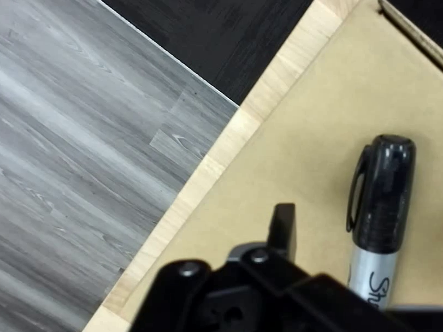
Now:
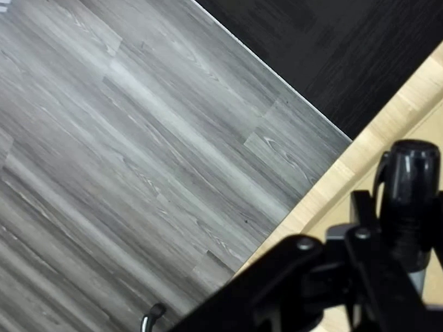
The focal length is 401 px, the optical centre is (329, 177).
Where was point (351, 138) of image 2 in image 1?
hidden
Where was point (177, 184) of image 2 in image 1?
[74, 196]
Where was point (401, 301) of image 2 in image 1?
on the gripper
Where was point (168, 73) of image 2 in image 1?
[47, 66]
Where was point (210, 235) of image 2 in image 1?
[120, 251]
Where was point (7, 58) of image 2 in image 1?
out of view
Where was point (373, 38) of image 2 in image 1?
[286, 17]
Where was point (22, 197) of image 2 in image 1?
out of view
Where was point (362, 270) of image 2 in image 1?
on the gripper
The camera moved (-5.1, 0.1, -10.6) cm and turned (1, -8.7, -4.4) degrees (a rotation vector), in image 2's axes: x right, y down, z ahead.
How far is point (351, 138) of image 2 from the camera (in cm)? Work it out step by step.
In image 1: hidden, so can't triangulate
Depth ≈ 130.4 cm
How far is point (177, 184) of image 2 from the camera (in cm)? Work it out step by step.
In image 1: (74, 196)
Lens distortion: small
Corrected for the turn = (74, 196) rotated by (-1, 8.7, 4.4) degrees = (151, 185)
Disparity in x = 151 - 177 = -26 px
Pixels from centre = 151 - 329 = -178 px
Depth = (focal length * move right - pixels from centre * move ahead) / disparity = (401 * (-5.1) - (-178) * (-10.6)) / (-26) = (-2045.1 - 1886.8) / (-26) = -3931.9 / (-26) = 151.2 cm
